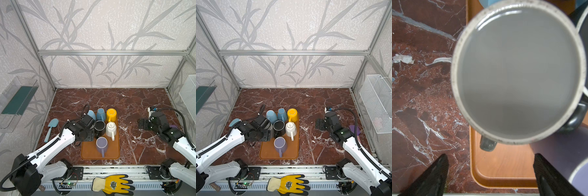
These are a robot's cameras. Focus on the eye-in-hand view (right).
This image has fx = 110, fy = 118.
Input: What depth would a depth sensor at the camera report for the orange tray near x=504, y=169, in cm?
Output: 20.2
Input: Does the orange tray near x=504, y=169 appear on the left or right relative to the tool tip?
Output: right
